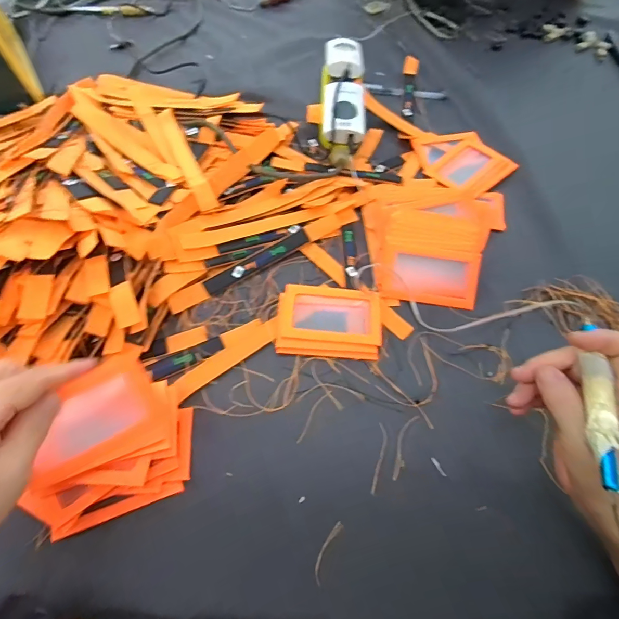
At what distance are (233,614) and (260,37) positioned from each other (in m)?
0.808

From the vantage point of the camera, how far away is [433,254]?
43.5cm

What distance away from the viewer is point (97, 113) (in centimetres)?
51.8

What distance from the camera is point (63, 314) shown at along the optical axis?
35.5cm

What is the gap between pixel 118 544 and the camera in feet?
1.002

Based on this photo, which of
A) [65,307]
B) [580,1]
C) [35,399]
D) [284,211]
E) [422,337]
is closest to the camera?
[35,399]

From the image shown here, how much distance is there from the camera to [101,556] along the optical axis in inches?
11.83

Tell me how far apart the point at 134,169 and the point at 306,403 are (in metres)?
0.356

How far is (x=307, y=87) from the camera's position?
1.936 feet

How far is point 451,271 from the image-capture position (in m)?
0.432

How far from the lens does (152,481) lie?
324mm

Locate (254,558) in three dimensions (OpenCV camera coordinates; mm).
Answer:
(-46, 208, 317)

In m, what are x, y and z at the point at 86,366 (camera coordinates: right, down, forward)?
(-0.161, 0.041, 0.275)

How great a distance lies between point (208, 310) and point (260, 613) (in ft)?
0.904

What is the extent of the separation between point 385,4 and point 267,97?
1.097 feet

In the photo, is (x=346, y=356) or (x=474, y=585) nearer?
(x=474, y=585)

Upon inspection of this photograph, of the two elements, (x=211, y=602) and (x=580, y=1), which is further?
(x=580, y=1)

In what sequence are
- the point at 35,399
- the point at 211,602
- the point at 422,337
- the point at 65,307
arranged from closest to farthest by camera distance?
the point at 35,399, the point at 211,602, the point at 65,307, the point at 422,337

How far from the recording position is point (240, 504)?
0.335 meters

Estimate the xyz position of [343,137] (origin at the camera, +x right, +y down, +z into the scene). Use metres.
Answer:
(0.045, -0.226, 0.499)

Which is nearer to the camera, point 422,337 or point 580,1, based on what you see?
point 422,337

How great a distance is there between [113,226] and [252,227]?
0.148 metres

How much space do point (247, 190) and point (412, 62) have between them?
383 mm
